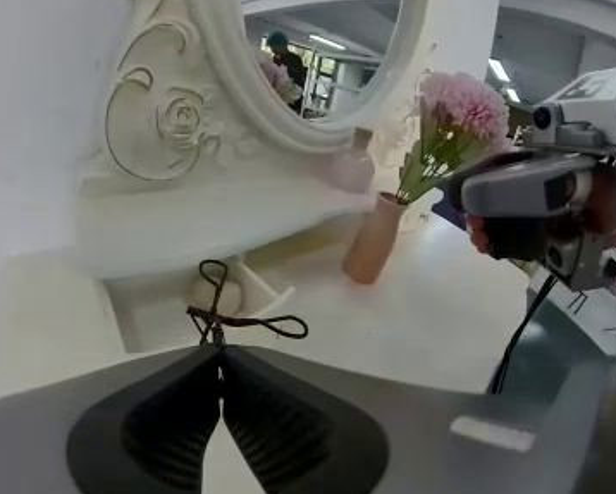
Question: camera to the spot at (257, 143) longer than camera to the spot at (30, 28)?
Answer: Yep

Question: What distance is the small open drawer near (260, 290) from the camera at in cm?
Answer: Its depth is about 24.6 cm.

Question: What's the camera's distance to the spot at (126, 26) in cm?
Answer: It's about 16.3 cm away.

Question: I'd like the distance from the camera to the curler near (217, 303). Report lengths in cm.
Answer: Around 25.5 cm.

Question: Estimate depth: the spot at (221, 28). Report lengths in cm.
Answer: I'd say 21.0 cm.

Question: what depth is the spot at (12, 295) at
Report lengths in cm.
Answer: Approximately 16.8 cm.

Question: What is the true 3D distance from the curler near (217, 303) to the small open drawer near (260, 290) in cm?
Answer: Approximately 5.1 cm.

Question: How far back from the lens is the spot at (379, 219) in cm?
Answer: Close to 37.2 cm.

